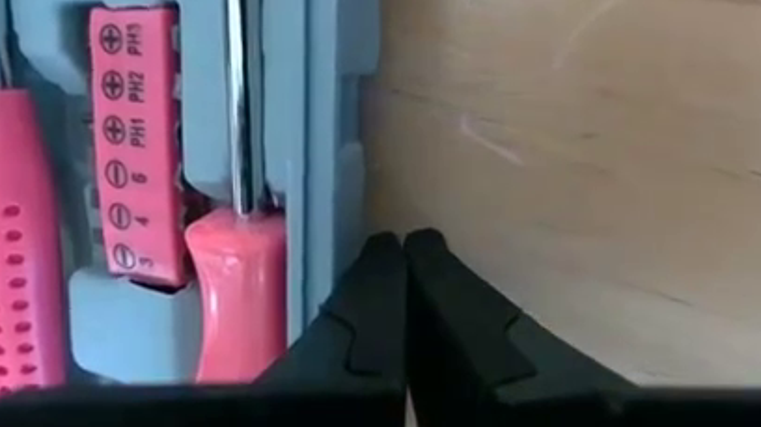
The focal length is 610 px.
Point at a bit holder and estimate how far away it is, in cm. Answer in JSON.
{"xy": [133, 138], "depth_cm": 10.1}
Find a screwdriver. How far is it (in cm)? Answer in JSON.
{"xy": [234, 112], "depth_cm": 9.5}
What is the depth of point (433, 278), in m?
0.085
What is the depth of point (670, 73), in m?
0.079
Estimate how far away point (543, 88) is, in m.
0.086
